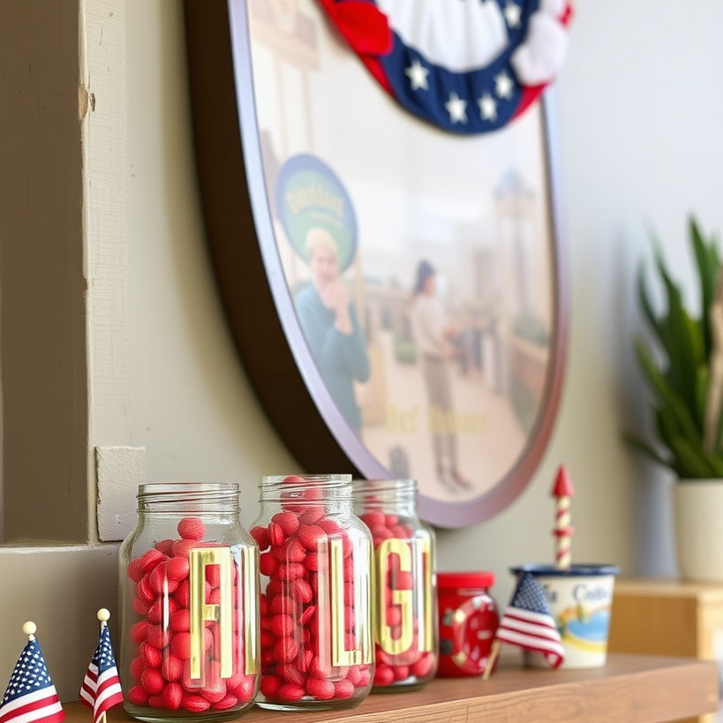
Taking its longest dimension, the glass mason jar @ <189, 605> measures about 5.3 inches.
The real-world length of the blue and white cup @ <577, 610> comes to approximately 2.8 inches.
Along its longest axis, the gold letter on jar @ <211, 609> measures 2.9 inches.
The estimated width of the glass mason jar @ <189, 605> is 3.0 inches.
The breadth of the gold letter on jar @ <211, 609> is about 0.9 inches.
